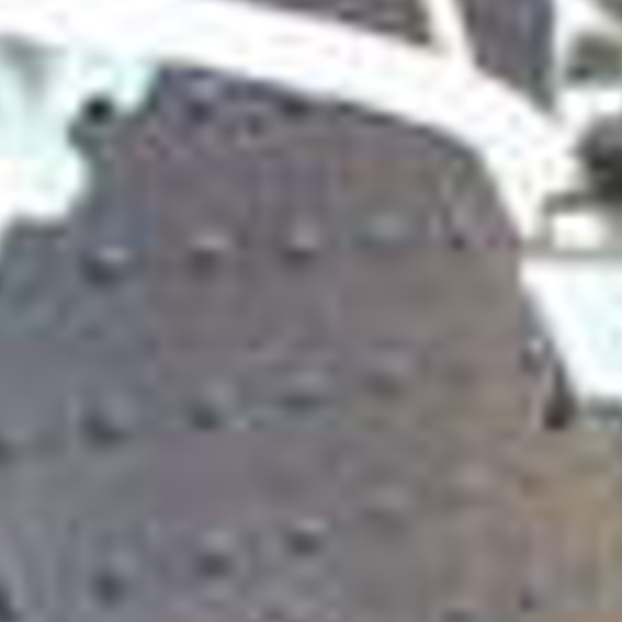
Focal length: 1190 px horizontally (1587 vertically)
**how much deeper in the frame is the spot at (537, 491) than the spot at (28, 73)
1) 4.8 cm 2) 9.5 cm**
2

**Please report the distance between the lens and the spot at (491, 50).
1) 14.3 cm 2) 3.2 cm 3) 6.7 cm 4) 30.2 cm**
4

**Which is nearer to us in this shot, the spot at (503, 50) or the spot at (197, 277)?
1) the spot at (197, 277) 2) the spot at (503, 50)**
1

